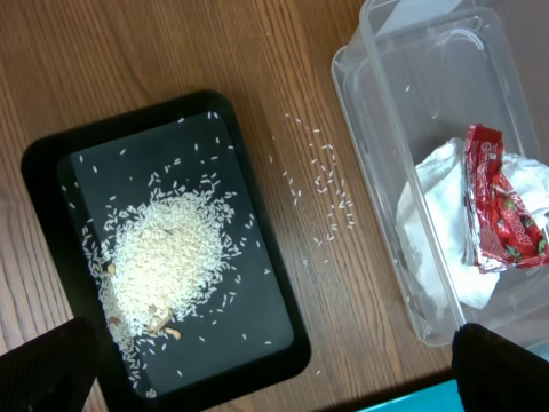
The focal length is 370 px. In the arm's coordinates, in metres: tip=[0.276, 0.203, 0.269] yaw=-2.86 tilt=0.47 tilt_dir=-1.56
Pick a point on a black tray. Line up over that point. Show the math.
Black tray: pixel (229, 365)
Where the gripper would land: (239, 239)
Error right in the image ~ -0.008 m
Error up in the image ~ -0.126 m
Image right, in the arm's axes = (cos(yaw), sin(yaw)) = (cos(-2.86), sin(-2.86)) = (-0.961, -0.278)
Image up, in the arm's axes = (-sin(yaw), cos(yaw)) = (0.278, -0.961)
Move = error right * image right + error up * image up = -0.008 * (-0.961, -0.278) + (-0.126) * (0.278, -0.961) = (-0.027, 0.123) m
Goal = tip + move = (0.276, 0.203) + (-0.027, 0.123) = (0.249, 0.326) m
Distance to move = sqrt((-0.027)**2 + 0.123**2) = 0.126 m
Lined up to begin with (within 0.02 m)? 0.126 >= 0.02, so no
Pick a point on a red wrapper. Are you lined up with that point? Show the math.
Red wrapper: pixel (507, 242)
Where the gripper would land: (239, 239)
Error right in the image ~ 0.238 m
Error up in the image ~ 0.004 m
Image right, in the arm's axes = (cos(yaw), sin(yaw)) = (cos(-2.86), sin(-2.86)) = (-0.961, -0.278)
Image up, in the arm's axes = (-sin(yaw), cos(yaw)) = (0.278, -0.961)
Move = error right * image right + error up * image up = 0.238 * (-0.961, -0.278) + 0.004 * (0.278, -0.961) = (-0.228, -0.070) m
Goal = tip + move = (0.276, 0.203) + (-0.228, -0.070) = (0.048, 0.133) m
Distance to move = sqrt((-0.228)**2 + (-0.070)**2) = 0.239 m
Lined up (within 0.02 m)? 0.239 >= 0.02, so no
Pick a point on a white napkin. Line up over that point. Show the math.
White napkin: pixel (540, 183)
Where the gripper would land: (239, 239)
Error right in the image ~ 0.277 m
Error up in the image ~ 0.058 m
Image right, in the arm's axes = (cos(yaw), sin(yaw)) = (cos(-2.86), sin(-2.86)) = (-0.961, -0.278)
Image up, in the arm's axes = (-sin(yaw), cos(yaw)) = (0.278, -0.961)
Move = error right * image right + error up * image up = 0.277 * (-0.961, -0.278) + 0.058 * (0.278, -0.961) = (-0.250, -0.133) m
Goal = tip + move = (0.276, 0.203) + (-0.250, -0.133) = (0.026, 0.070) m
Distance to move = sqrt((-0.250)**2 + (-0.133)**2) = 0.283 m
Lined up to begin with (within 0.02 m)? 0.283 >= 0.02, so no
